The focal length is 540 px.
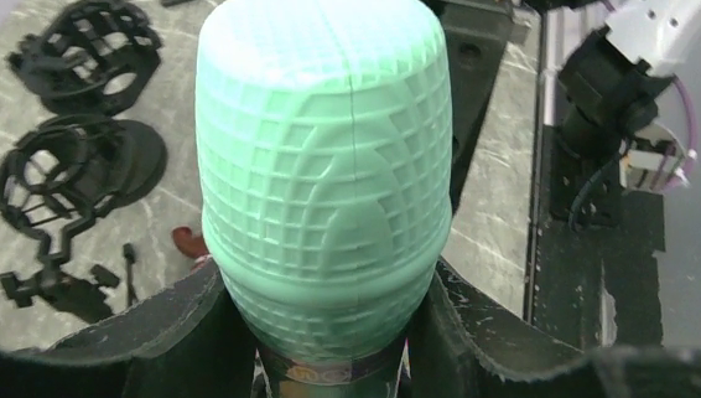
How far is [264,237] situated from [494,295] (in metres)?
0.460

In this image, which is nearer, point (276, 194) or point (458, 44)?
point (276, 194)

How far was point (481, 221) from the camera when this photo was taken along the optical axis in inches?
21.42

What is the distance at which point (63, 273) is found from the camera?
13.12 inches

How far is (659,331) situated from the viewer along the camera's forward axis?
47.9 cm

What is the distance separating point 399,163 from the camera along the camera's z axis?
75 mm

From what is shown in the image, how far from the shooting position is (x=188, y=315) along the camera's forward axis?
8.3 centimetres

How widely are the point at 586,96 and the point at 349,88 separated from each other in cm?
46.9

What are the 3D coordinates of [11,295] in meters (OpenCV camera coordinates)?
(-0.204, 0.058, 0.325)

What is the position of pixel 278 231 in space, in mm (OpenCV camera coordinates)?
(-10, 5, 78)

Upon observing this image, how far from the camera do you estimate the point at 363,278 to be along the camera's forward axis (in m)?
0.084

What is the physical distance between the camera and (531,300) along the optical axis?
0.503m

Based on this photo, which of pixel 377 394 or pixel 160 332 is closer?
pixel 377 394

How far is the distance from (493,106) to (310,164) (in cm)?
57.6

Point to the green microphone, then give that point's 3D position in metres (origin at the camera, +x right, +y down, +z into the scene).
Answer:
(323,166), at (-0.004, -0.004, 0.072)

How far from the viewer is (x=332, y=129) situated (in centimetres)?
6.9

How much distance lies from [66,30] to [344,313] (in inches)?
16.59

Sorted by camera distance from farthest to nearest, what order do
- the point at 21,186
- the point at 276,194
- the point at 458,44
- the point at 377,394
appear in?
1. the point at 21,186
2. the point at 458,44
3. the point at 276,194
4. the point at 377,394
